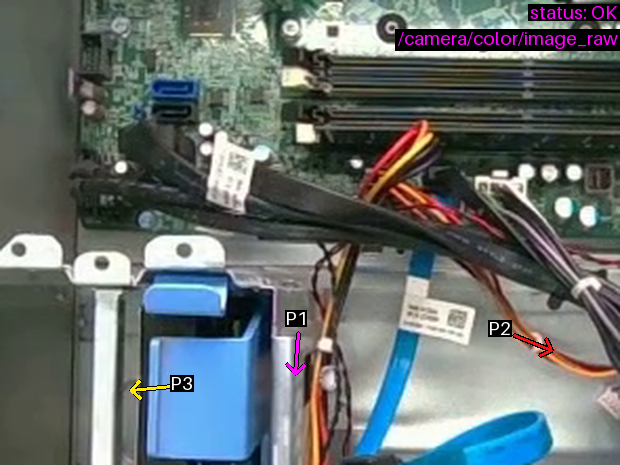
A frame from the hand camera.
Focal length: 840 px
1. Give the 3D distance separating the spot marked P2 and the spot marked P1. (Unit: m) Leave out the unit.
0.146
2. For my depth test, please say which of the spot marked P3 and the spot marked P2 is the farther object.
spot marked P2
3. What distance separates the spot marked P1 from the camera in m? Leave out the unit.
0.196
